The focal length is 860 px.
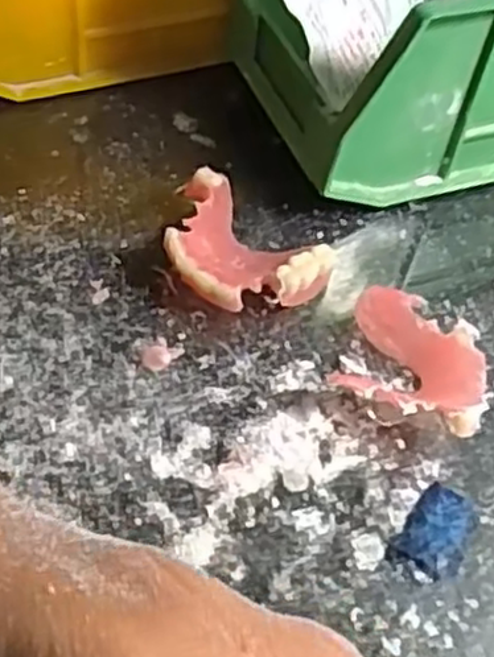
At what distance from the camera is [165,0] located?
1.116 feet

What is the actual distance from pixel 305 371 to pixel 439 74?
0.111m

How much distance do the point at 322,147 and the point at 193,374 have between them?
0.093m

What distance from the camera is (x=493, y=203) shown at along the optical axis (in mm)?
340

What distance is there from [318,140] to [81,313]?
10.4 centimetres

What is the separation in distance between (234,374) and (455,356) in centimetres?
6.9

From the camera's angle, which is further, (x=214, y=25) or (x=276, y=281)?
(x=214, y=25)

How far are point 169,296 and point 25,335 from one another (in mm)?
51

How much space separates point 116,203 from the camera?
0.321 metres

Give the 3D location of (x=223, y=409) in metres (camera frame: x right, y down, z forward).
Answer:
(-0.008, 0.025, 0.272)

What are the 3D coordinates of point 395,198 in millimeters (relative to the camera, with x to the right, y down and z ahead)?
(56, -50, 331)

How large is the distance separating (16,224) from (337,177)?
11.8 cm

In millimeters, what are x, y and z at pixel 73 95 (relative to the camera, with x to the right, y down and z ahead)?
(-74, -99, 352)

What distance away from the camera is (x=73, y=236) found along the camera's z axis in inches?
12.13

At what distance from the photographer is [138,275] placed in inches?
11.74

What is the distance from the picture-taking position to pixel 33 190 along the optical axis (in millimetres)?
319

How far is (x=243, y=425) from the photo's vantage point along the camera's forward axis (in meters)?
0.269

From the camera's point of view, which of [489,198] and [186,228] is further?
[489,198]

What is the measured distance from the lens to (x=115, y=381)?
27.4 centimetres

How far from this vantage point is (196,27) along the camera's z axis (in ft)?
1.162
